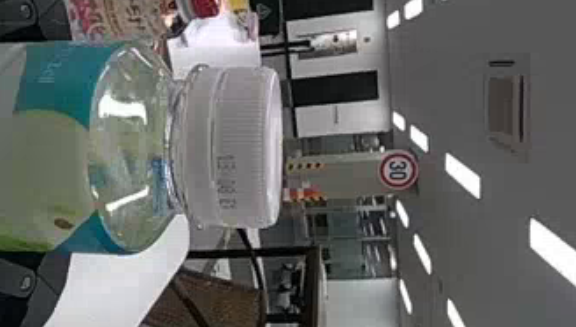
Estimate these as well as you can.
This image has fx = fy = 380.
1. How far back from the lens is the point at (515, 2)?
The estimated depth of the point at (515, 2) from the camera is 3.22 metres.
2. Let me know the depth of the point at (227, 25).
The distance between the lens and the point at (227, 25) is 1.32 metres.
3. Say the depth of the point at (332, 252).
In this image, the depth of the point at (332, 252) is roughly 10.17 metres.
4. the point at (432, 132) further than 8.5 metres from cam
Answer yes or no.
no
5. Please tell me the depth of the point at (345, 210) as seen from the camera.
The point at (345, 210) sits 10.21 metres from the camera.
6. Which of the point at (362, 164) and the point at (510, 262) is the camera farther from?
From the camera's viewpoint, the farther of the point at (362, 164) and the point at (510, 262) is the point at (362, 164).
